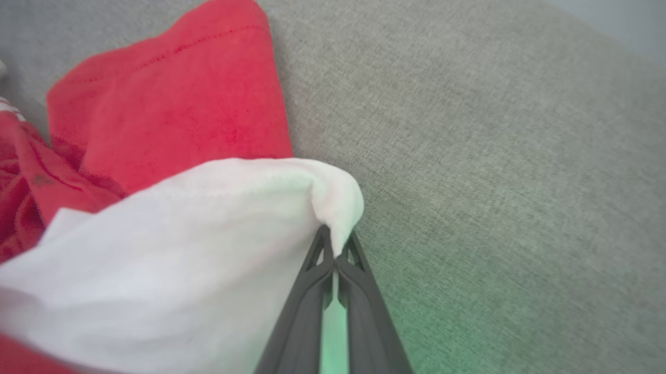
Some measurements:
**How far is pixel column 620, row 221 from me, looking through this camera?**
118 mm

**I need to know: is pixel column 107, row 19 over 62 mm from the camera? True or false?**
True

**How far off is pixel column 413, row 157 from whoever took this picture?**
125 mm

**What's farther from the viewpoint: pixel column 498, row 132 or pixel column 494, row 341?**
Pixel column 498, row 132

**What distance separates pixel column 620, row 221 from pixel column 121, row 45?**
282 mm

**What's the camera's distance to pixel column 465, row 246?**
114 mm

